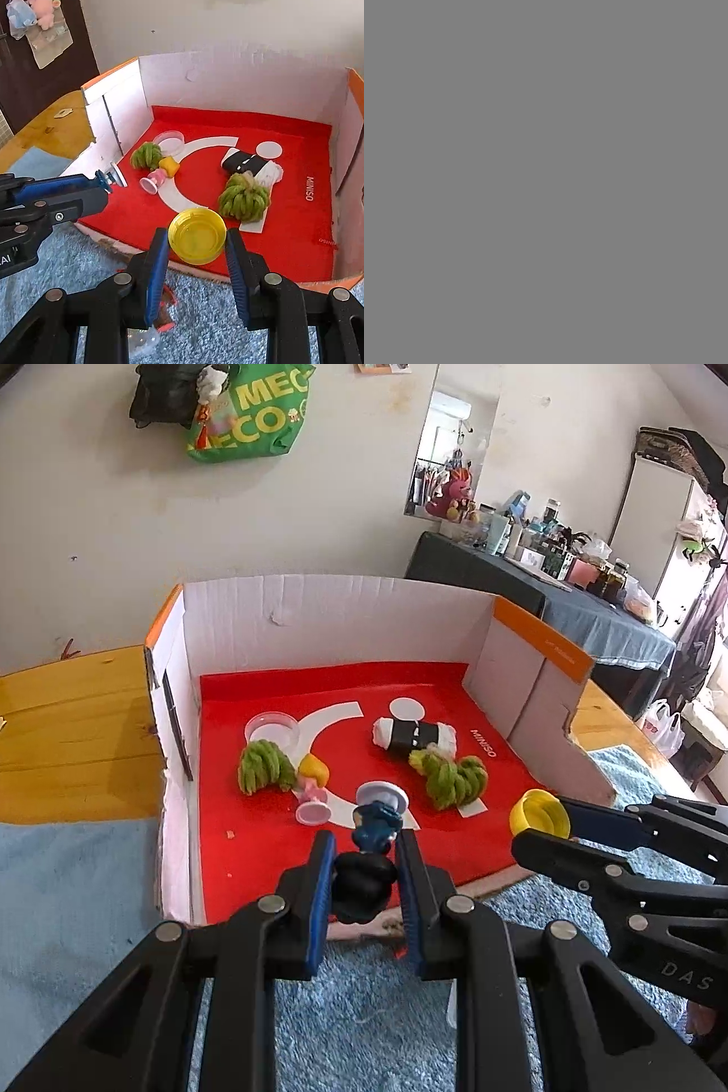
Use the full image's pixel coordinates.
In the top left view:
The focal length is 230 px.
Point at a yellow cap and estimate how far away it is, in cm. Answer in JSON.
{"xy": [198, 236], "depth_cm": 12.1}
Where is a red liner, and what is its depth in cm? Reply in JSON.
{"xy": [291, 222], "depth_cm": 19.1}
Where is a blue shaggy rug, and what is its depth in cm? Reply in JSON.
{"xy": [209, 360], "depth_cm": 12.4}
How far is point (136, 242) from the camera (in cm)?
19.6
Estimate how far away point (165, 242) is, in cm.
10.7
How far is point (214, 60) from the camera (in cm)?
25.9
